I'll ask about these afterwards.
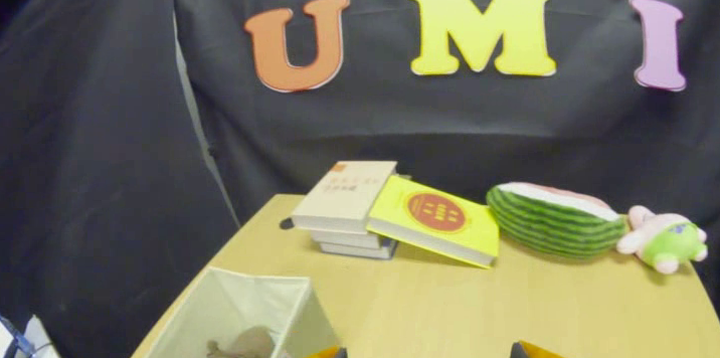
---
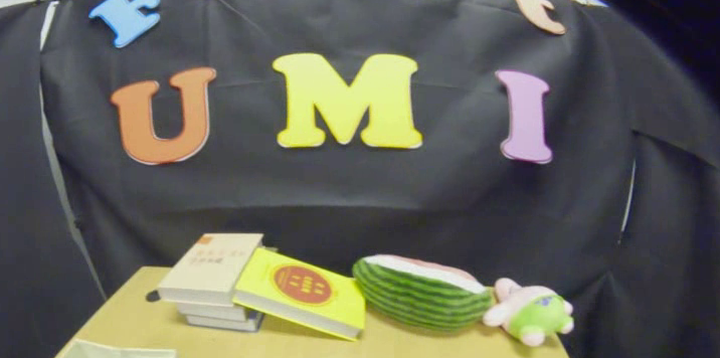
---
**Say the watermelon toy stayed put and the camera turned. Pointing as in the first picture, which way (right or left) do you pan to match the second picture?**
right

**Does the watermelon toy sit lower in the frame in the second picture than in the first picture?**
yes

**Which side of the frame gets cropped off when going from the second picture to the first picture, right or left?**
right

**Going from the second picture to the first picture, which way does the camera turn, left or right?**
left

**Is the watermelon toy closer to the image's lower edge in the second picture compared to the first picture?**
yes

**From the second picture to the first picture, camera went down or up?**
down

